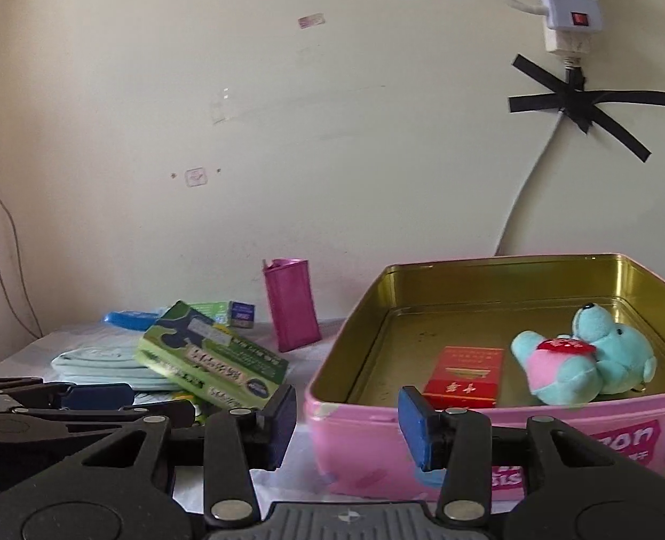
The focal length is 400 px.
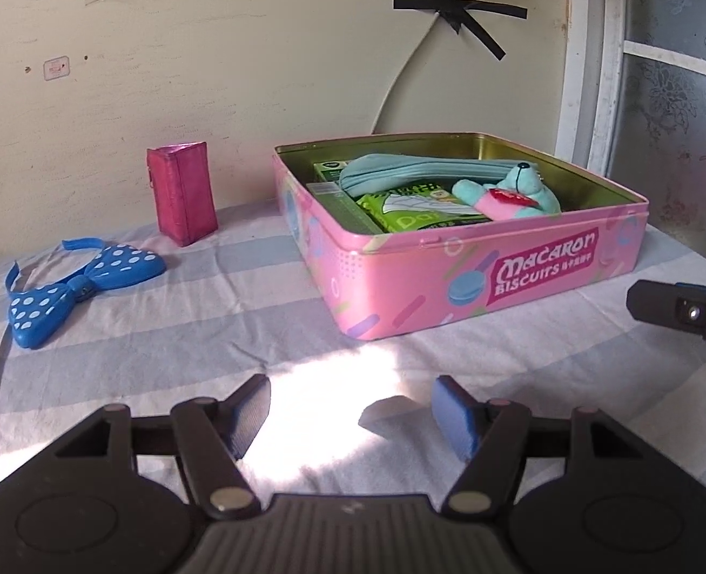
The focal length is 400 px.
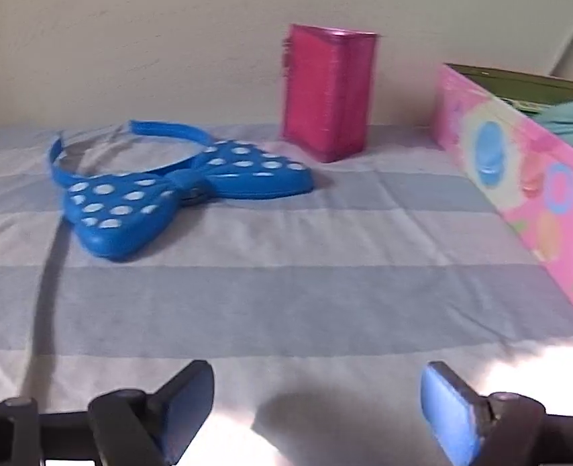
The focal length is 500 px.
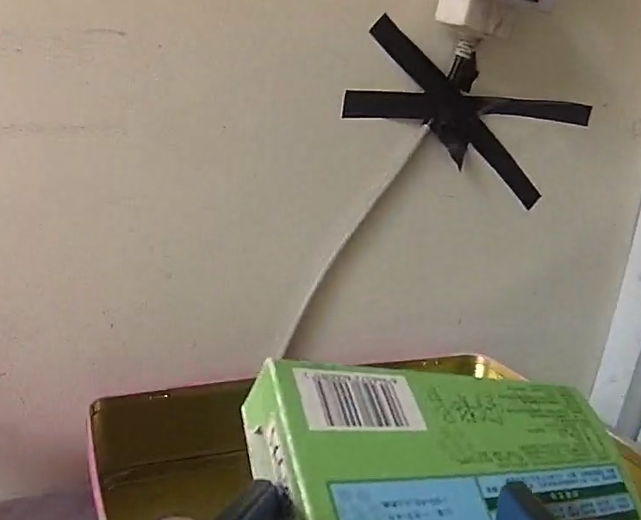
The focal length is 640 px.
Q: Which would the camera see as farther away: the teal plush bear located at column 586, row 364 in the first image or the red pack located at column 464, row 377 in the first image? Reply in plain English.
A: It's the red pack.
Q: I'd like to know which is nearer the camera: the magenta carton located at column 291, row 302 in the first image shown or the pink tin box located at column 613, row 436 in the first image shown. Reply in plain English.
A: The pink tin box is in front.
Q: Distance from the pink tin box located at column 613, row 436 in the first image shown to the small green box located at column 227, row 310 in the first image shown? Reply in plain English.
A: I'd say 15.6 inches.
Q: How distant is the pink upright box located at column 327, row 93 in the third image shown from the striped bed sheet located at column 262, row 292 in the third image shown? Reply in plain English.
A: Roughly 7.1 inches in a straight line.
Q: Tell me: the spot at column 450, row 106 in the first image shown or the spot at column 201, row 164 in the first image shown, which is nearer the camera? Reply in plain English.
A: Closer: the spot at column 450, row 106 in the first image shown
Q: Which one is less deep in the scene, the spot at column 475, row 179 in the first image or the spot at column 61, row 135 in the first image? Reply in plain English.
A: The spot at column 475, row 179 in the first image, by the look of it.
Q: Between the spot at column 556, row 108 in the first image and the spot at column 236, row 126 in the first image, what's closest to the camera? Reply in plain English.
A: Pretty sure it's the spot at column 556, row 108 in the first image.
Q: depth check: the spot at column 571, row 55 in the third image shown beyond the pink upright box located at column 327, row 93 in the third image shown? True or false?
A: True.
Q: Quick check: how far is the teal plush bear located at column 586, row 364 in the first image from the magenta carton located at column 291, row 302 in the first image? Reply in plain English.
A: Just about 12.0 inches.
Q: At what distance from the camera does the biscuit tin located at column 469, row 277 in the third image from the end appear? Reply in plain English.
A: The biscuit tin located at column 469, row 277 in the third image from the end sits about 9.7 inches away.
